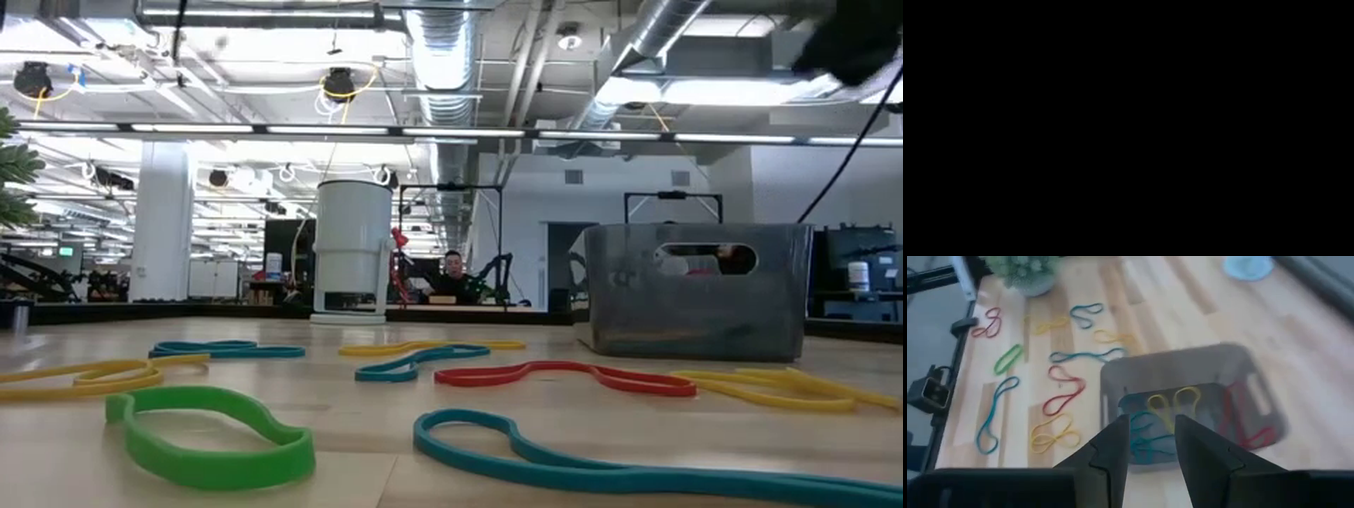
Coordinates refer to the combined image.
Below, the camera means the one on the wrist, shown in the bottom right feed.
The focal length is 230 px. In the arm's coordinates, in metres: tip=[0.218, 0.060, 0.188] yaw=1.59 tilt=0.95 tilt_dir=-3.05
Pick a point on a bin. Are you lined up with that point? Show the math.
Bin: at (1172, 361)
Where the gripper would land if lowered straight down: (1157, 490)
Gap right in the image ≈ 0.032 m
Gap up in the image ≈ 0.155 m
Image right, in the arm's axes = (cos(yaw), sin(yaw)) = (cos(1.59), sin(1.59)) = (-0.019, 1.000)
Image up, in the arm's axes = (-sin(yaw), cos(yaw)) = (-1.000, -0.019)
Move = gap right × image right + gap up × image up = 0.032 × (-0.019, 1.000) + 0.155 × (-1.000, -0.019) = (-0.156, 0.029) m
Goal = tip + move = (0.218, 0.060) + (-0.156, 0.029) = (0.062, 0.089) m
Length of the move = √((-0.156)² + 0.029²) = 0.159 m
Lined up (within 0.02 m)? 0.159 ≥ 0.02, so no
